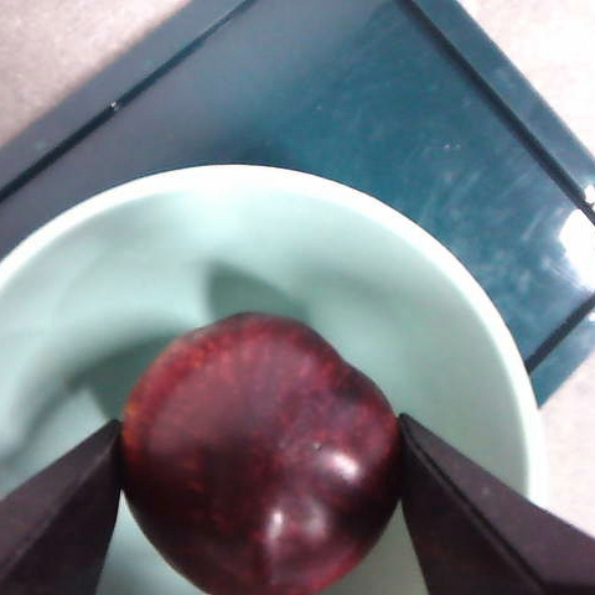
(1) Could you tell me how far to the left or right the pale green bowl @ [44, 322] is from the fingers? Use inches.
Solution: Left by 1.9 inches
(2) Could you tell me how far to the left or right the tray @ [378, 112] is from the fingers? Use inches.
Solution: Right by 1.4 inches
(3) Give the distance from the end effector fingertips to the plum @ [262, 451]. Use inches.
Solution: 1.0 inches
(4) wrist camera vertical offset from the tool axis to the pale green bowl @ [44, 322]
Use inches.
Solution: Up by 0.9 inches
(5) How far is the pale green bowl @ [44, 322] in front of your fingers, counting only the gripper's forward direction? Use inches.
Solution: 0.4 inches
(6) how far forward along the approach axis is the tray @ [378, 112] relative to the finger tips
Use inches.
Solution: 3.3 inches
